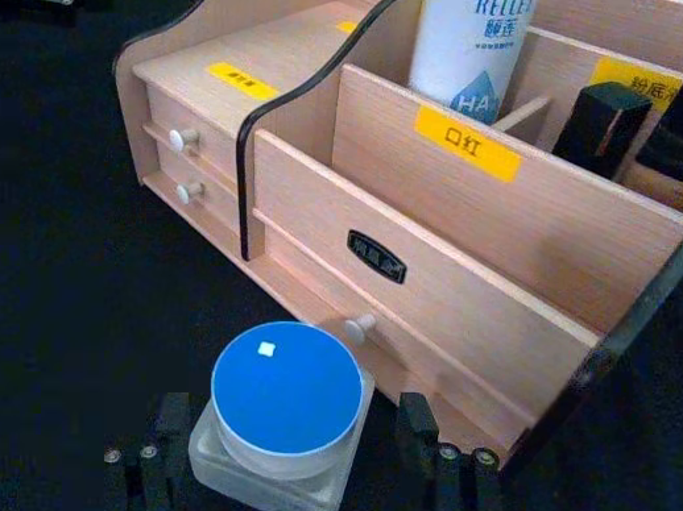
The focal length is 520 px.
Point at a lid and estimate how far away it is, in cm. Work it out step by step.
Pixel: (286, 382)
Endpoints: (212, 389), (361, 389)
Size in pixels = 361 − 212 = 149 px
Actual size ≈ 5.2 cm
Depth = focal length × actual size ÷ size in pixels = 520 × 5.2 ÷ 149 = 18.1 cm
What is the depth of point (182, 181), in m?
0.331
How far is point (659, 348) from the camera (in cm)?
25.6
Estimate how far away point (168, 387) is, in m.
0.243
